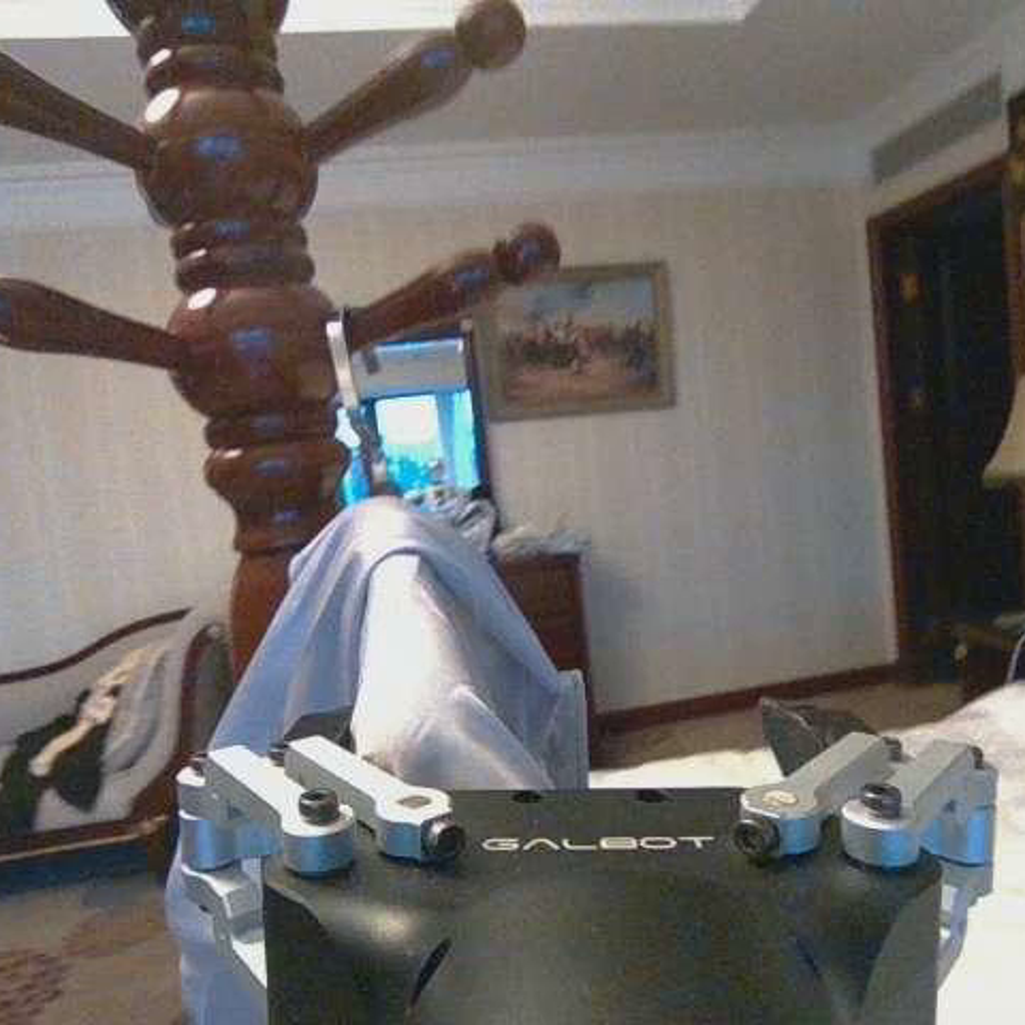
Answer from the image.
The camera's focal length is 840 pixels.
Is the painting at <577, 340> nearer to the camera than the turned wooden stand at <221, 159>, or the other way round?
The turned wooden stand.

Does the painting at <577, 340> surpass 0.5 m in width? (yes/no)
Yes.

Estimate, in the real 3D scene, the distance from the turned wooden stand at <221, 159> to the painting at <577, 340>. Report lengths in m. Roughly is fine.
3.2 m.

